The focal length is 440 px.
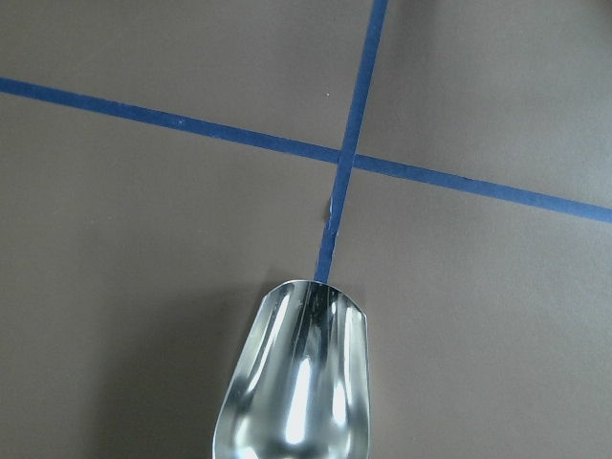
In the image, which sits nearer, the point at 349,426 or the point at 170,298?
the point at 349,426

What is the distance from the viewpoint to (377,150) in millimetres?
312

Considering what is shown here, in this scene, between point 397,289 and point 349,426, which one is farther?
point 397,289

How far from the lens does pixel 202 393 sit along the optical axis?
30.9cm

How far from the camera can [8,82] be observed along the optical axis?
0.302m

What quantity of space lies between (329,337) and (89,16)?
0.899 ft

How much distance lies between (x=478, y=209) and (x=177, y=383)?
0.245 meters

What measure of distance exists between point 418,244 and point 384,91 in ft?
0.364

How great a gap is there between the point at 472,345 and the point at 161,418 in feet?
0.742

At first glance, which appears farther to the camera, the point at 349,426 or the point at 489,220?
the point at 489,220

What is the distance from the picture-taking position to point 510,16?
315 millimetres

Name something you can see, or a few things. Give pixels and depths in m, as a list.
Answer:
- scoop [295,382]: 0.286 m

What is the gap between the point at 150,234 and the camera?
0.307 meters

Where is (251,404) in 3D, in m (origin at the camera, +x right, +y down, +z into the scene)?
(-0.036, 0.112, 0.280)

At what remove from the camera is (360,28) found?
31.1 centimetres

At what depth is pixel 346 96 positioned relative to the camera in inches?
12.24

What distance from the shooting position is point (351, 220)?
312 mm

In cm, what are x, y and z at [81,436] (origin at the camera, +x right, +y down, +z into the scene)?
(-15.7, 14.5, 30.6)
